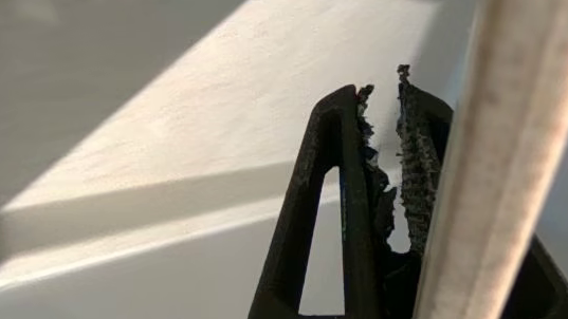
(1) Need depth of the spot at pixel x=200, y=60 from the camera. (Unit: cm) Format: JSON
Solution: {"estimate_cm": 42.0}
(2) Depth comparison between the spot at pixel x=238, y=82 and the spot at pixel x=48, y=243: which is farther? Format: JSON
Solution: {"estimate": "spot at pixel x=238, y=82"}
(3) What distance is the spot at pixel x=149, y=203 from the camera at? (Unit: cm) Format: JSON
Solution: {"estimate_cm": 43.7}
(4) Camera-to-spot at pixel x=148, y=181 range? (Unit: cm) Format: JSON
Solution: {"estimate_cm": 44.8}
